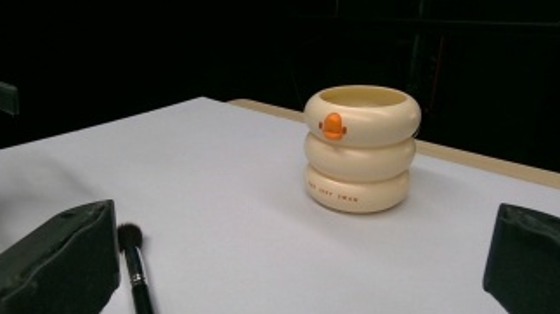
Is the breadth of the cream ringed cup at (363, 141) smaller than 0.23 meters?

Yes.

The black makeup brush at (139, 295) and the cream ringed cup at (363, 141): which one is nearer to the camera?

black makeup brush

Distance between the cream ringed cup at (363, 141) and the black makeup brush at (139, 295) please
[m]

0.207

